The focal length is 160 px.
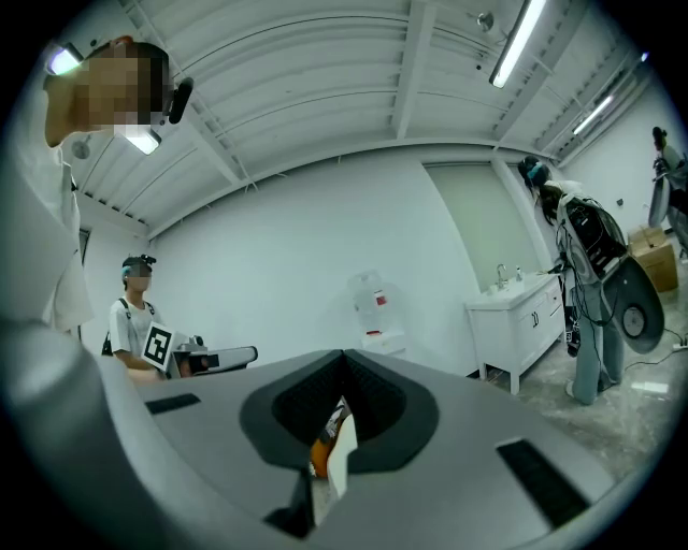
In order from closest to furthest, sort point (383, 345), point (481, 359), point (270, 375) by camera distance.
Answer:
1. point (270, 375)
2. point (383, 345)
3. point (481, 359)

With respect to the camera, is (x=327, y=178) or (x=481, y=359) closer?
(x=481, y=359)

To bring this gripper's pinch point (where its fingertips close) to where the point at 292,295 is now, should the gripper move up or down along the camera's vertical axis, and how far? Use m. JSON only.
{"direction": "down", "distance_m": 0.203}

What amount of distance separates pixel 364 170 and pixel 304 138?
779 millimetres

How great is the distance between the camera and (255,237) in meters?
1.640

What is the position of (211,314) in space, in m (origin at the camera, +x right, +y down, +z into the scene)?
(-1.530, 0.521, 1.515)

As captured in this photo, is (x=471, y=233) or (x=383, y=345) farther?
(x=471, y=233)

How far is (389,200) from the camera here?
1596 mm

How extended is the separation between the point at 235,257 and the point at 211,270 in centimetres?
40.6

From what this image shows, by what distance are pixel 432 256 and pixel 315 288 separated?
1165 mm

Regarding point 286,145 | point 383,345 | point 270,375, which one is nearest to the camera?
point 270,375

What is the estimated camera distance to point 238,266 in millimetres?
1591

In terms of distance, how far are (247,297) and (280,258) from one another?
53.3 centimetres

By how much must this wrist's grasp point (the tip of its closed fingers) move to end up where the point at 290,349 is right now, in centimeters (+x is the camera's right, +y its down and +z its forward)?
(-49.4, 70.6, 127.7)

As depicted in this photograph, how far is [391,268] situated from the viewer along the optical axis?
1.457 metres

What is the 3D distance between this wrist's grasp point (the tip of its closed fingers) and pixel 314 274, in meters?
1.425

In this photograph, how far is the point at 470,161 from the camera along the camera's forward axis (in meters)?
1.808

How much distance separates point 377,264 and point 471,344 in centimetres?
122.7

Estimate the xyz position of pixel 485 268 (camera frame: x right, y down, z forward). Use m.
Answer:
(1.619, -0.012, 1.504)

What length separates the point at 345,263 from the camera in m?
1.499

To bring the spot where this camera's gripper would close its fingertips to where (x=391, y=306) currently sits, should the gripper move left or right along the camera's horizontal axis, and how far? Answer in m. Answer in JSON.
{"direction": "right", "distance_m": 0.433}

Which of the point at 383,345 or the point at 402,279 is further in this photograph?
the point at 402,279

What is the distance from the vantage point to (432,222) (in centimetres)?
151.1

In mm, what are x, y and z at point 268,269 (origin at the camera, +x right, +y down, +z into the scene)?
(-773, 0, 1554)

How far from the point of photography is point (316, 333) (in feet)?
4.581

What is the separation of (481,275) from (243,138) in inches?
116.48

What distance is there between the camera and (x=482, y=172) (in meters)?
1.784
